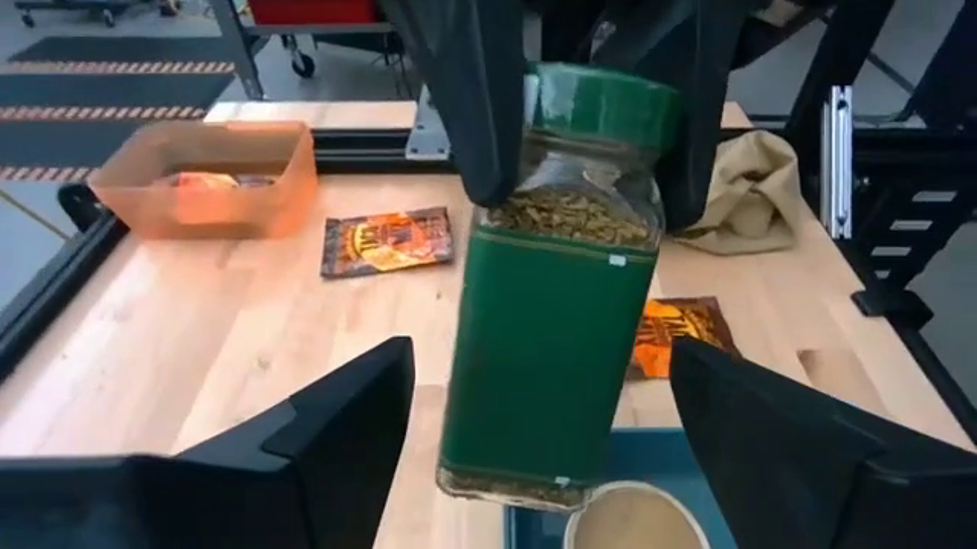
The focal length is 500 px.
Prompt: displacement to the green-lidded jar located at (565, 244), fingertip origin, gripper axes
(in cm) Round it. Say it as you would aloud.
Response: One centimetre right, three centimetres up, zero centimetres forward.

